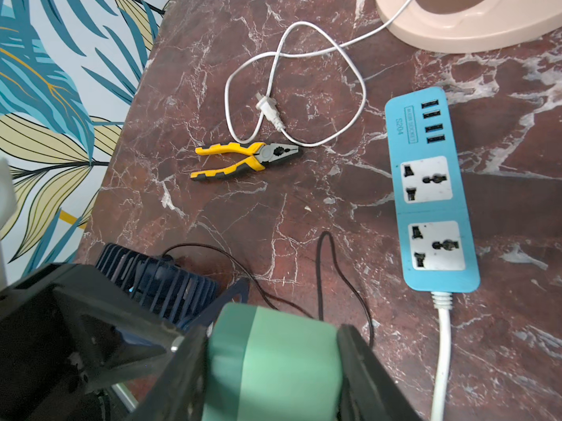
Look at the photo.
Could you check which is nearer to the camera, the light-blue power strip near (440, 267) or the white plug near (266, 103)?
light-blue power strip
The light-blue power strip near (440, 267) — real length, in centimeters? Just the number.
16
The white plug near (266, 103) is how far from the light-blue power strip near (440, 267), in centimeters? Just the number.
25
